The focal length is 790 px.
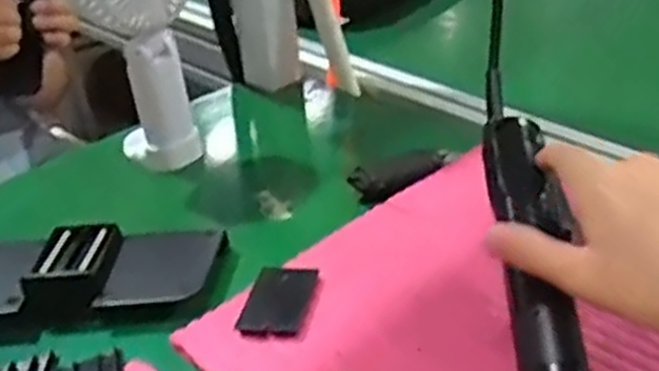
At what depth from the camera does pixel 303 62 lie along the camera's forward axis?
30.80 inches

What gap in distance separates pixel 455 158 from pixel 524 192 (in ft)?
0.570

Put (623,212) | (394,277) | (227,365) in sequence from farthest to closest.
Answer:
(394,277) → (227,365) → (623,212)

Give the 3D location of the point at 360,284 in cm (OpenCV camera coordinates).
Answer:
(2.0, 6.0, 48.3)

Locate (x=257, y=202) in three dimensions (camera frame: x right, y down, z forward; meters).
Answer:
(-0.050, 0.012, 0.589)

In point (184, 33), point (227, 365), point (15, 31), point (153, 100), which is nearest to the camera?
point (227, 365)

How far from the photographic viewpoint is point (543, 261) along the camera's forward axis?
36.7cm

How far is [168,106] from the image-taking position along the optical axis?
0.618m

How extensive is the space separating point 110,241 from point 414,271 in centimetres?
18.9

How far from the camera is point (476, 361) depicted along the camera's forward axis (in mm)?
416

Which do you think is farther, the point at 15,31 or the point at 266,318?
the point at 15,31

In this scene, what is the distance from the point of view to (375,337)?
1.454 ft

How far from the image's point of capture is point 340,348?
0.438 meters

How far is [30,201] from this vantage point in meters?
0.612

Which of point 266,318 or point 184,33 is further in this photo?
point 184,33

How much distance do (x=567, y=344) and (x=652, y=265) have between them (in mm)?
60

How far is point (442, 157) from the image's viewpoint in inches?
23.61

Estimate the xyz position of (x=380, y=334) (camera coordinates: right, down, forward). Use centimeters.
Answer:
(2.9, 8.4, 44.6)

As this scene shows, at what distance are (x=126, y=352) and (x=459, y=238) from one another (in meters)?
0.206

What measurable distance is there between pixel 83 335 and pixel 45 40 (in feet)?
1.431

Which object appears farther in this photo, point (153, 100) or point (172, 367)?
point (153, 100)

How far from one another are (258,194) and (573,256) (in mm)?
292

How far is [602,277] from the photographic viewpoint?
34.7 cm
